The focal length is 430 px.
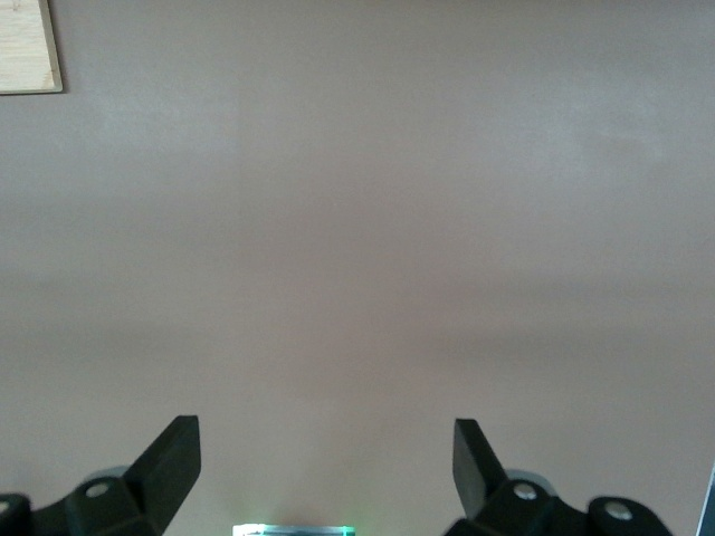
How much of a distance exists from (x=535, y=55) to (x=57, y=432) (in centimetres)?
86.8

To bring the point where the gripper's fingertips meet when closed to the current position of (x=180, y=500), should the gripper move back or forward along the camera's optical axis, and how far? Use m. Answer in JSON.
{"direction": "back", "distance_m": 0.030}

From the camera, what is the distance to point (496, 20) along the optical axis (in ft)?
1.769

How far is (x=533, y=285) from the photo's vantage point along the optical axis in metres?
0.619

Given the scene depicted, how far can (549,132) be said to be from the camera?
0.572m

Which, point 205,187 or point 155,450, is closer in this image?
point 155,450

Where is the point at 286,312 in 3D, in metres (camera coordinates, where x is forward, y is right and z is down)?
(0.619, -0.105, 0.061)

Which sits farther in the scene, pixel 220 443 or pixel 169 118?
pixel 220 443

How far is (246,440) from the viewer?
662 mm

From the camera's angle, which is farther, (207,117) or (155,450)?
(207,117)

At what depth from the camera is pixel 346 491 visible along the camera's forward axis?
0.687m

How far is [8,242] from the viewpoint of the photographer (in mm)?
586

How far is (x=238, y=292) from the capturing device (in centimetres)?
61.0

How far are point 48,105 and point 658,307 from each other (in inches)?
34.85

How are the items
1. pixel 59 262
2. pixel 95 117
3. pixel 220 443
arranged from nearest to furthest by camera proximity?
pixel 95 117 → pixel 59 262 → pixel 220 443

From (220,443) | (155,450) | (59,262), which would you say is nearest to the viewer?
(155,450)

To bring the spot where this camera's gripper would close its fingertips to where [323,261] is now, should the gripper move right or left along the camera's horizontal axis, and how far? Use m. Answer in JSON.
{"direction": "left", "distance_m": 0.040}

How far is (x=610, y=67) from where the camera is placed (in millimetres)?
555

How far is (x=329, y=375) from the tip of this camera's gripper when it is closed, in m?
0.489

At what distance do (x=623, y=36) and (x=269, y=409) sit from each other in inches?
27.68

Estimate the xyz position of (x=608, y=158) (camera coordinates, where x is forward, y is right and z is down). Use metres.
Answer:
(0.582, 0.337, -0.152)

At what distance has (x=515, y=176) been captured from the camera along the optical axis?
58.5 cm

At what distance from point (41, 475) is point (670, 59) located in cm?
107.9

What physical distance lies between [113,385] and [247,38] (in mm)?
524

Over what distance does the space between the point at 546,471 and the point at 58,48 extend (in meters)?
0.918

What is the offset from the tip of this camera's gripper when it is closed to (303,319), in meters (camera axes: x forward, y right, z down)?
(0.458, -0.071, 0.012)

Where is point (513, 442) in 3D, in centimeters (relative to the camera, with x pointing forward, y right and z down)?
(67.5, 24.0, 27.2)
